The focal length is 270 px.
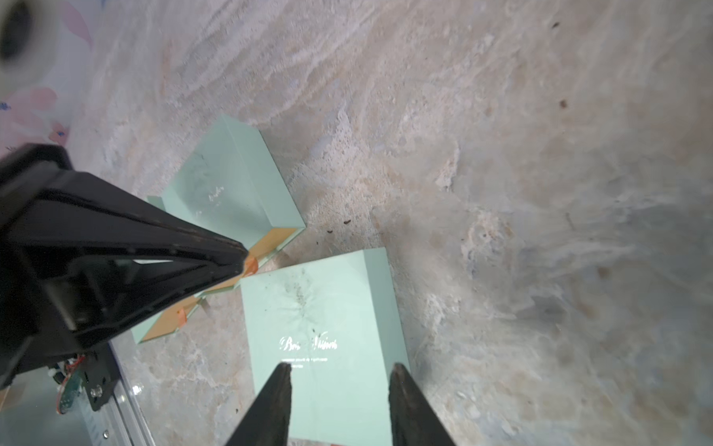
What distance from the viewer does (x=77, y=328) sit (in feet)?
0.353

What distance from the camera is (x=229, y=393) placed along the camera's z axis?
22.4 centimetres

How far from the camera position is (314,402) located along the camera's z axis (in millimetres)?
145

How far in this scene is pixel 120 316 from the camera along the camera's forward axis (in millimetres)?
119

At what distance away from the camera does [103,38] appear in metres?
0.352

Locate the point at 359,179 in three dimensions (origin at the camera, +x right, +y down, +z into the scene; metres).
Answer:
(0.001, -0.027, 0.178)

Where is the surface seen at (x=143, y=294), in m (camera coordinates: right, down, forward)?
(-0.106, 0.033, 0.126)

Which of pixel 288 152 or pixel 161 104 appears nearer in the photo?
pixel 288 152

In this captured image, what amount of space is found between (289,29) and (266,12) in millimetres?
32

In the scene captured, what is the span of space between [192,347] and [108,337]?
15.0cm

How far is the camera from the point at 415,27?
0.542ft

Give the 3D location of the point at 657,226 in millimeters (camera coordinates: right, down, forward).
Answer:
(126, 2, 119)

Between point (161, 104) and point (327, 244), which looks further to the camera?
point (161, 104)

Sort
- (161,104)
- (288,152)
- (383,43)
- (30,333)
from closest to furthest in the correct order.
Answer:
(30,333)
(383,43)
(288,152)
(161,104)

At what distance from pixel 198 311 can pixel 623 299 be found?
299 mm

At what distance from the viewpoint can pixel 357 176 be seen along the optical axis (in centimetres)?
17.8

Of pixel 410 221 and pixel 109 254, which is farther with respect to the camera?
pixel 410 221

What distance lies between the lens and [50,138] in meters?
0.435

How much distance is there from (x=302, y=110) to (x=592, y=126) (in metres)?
0.170

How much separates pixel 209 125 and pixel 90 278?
0.586 feet

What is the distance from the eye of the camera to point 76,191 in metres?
0.103

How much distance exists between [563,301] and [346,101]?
16.3cm

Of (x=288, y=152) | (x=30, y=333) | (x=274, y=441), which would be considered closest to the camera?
(x=274, y=441)
